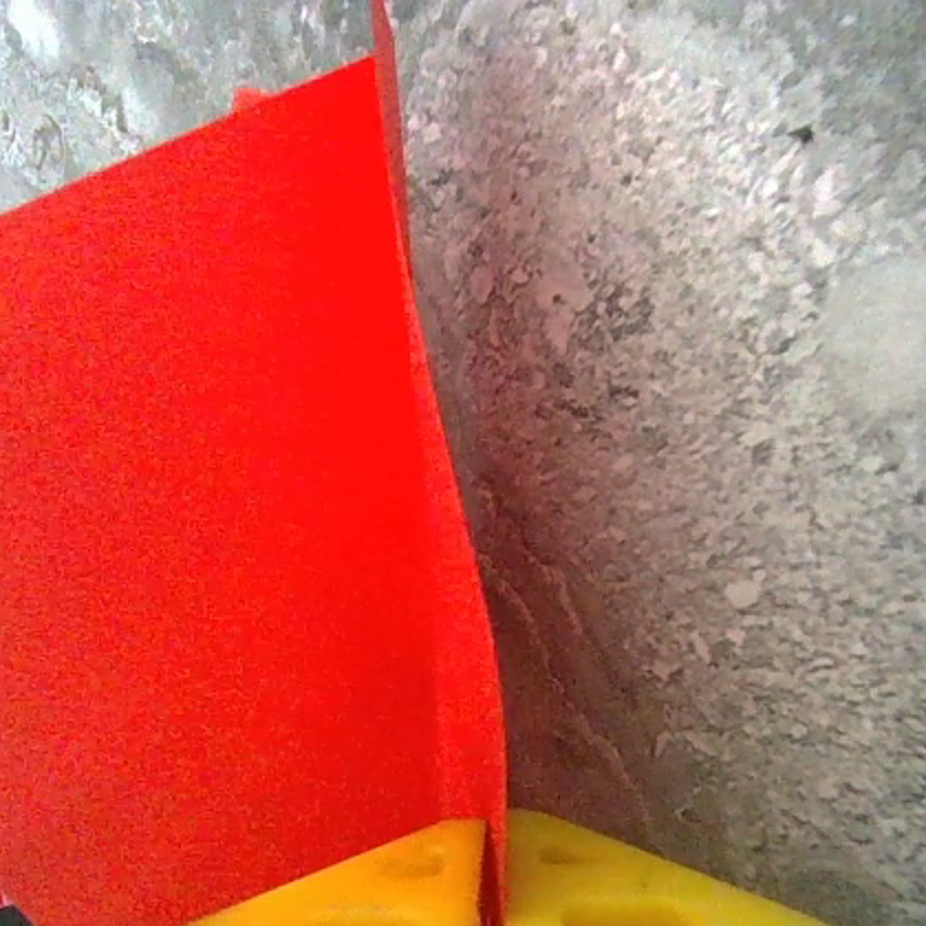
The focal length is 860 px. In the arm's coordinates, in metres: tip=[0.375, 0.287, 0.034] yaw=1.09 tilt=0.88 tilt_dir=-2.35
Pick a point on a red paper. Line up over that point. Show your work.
Red paper: at (151, 552)
Spot straight below the gripper: (589, 806)
Gap right in the image ≈ -0.036 m
Gap up in the image ≈ 0.032 m
Image right, in the arm's axes = (cos(yaw), sin(yaw)) = (cos(1.09), sin(1.09)) = (0.462, 0.887)
Image up, in the arm's axes = (-sin(yaw), cos(yaw)) = (-0.887, 0.462)
Move = gap right · image right + gap up · image up = -0.036 · (0.462, 0.887) + 0.032 · (-0.887, 0.462) = (-0.045, -0.017) m
Target = tip + move = (0.375, 0.287) + (-0.045, -0.017) = (0.330, 0.270) m
Length of the move = √((-0.045)² + (-0.017)²) = 0.048 m
Already lined up (within 0.02 m)? 0.048 ≥ 0.02, so no
